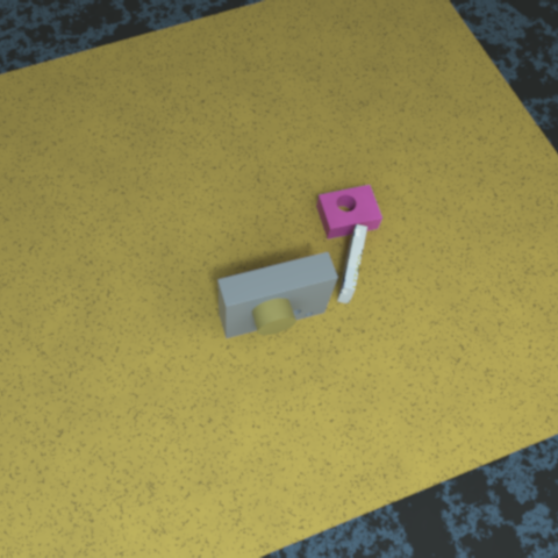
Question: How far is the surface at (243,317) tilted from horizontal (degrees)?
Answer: 90°.

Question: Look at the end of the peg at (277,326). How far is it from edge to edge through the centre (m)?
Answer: 0.05 meters.

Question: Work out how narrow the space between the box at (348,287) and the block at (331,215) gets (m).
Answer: 0.01 meters.

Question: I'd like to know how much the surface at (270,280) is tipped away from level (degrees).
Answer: 0°.

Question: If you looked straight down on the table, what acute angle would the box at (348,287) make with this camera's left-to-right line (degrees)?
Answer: 77°.

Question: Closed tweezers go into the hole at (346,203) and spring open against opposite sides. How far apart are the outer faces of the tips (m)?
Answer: 0.03 meters.

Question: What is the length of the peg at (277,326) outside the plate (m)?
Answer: 0.03 meters.

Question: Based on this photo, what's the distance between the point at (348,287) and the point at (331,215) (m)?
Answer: 0.12 meters.

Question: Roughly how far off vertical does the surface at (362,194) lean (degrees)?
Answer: 89°.

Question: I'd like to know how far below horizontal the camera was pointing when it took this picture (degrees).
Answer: 65°.

